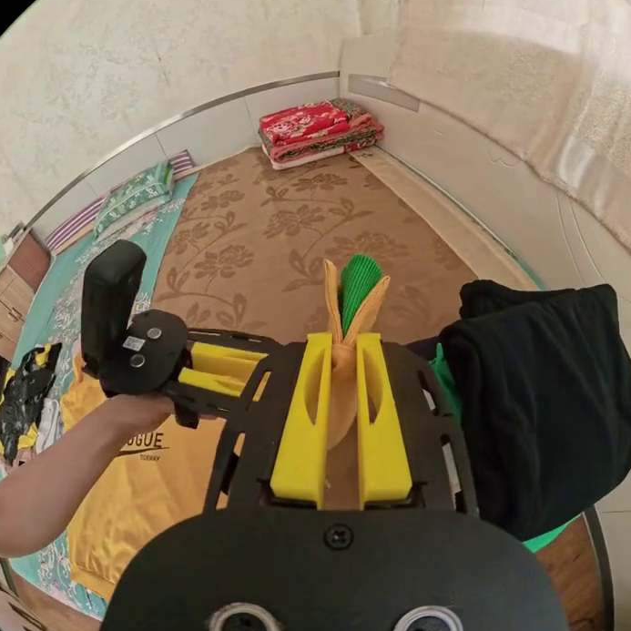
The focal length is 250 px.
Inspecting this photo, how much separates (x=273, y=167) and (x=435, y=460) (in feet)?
4.103

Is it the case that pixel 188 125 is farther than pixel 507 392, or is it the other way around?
pixel 188 125

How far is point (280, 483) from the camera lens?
0.058 meters

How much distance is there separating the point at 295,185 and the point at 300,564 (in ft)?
3.518

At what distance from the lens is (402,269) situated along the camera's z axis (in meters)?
0.611

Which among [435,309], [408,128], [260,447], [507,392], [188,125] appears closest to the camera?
[260,447]

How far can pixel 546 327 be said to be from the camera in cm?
18.0

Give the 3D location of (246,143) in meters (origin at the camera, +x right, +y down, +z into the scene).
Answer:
(-0.429, -1.039, 1.337)

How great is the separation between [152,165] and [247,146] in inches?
23.18

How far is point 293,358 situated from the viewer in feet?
0.330

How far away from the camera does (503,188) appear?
52.4cm

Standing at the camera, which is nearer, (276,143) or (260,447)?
(260,447)

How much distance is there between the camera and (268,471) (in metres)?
0.061

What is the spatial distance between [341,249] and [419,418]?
25.68 inches

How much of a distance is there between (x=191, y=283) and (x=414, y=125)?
0.961 meters

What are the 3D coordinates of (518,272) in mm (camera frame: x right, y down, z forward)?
(520, -122, 529)

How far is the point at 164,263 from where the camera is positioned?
832 mm

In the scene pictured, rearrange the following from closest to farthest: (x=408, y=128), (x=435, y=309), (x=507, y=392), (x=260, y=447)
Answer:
(x=260, y=447)
(x=507, y=392)
(x=435, y=309)
(x=408, y=128)

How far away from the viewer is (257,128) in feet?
4.222

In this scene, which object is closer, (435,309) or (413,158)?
(435,309)

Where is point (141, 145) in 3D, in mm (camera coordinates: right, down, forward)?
(-1034, -1015, 1131)

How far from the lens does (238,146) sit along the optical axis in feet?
4.377

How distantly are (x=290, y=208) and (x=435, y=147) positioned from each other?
55.4 centimetres
